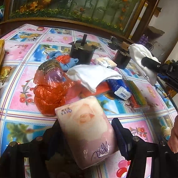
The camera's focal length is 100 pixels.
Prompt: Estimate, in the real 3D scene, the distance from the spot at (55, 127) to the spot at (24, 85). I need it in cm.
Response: 12.4

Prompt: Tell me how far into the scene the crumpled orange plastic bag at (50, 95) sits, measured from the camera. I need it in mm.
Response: 114

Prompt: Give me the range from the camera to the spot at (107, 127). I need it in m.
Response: 0.098

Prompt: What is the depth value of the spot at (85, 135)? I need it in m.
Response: 0.091

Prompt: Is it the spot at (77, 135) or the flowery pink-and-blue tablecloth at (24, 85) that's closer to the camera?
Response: spot at (77, 135)

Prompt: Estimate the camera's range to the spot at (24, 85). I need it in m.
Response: 0.162

